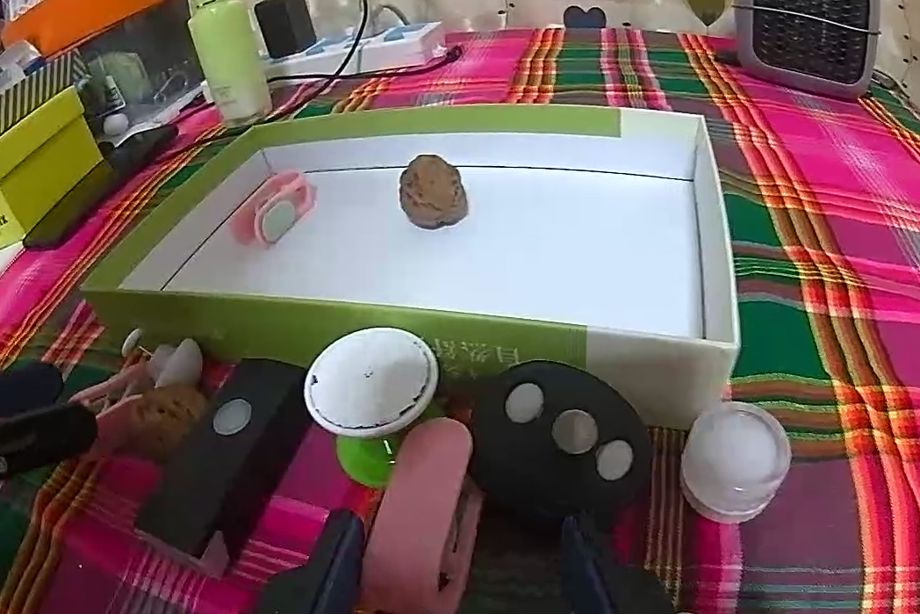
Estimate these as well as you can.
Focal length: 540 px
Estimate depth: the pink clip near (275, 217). 23.5 cm
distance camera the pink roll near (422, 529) 11.4 cm
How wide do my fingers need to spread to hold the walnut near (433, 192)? 2.7 cm
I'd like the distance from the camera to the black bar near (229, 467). 13.5 cm
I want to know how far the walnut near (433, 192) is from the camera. 21.0 cm
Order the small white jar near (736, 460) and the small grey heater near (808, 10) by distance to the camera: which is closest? the small white jar
